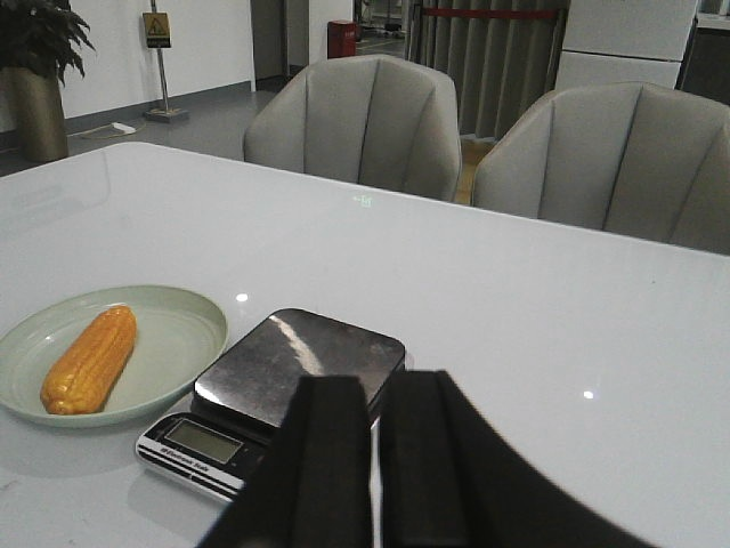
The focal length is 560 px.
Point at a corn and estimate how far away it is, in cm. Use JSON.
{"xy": [80, 381], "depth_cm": 42.8}
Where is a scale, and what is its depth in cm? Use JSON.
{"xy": [209, 442], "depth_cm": 40.3}
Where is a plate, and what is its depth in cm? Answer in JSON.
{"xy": [180, 324], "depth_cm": 56.3}
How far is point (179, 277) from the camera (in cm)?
65.7
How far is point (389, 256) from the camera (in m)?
0.73
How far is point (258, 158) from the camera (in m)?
1.23
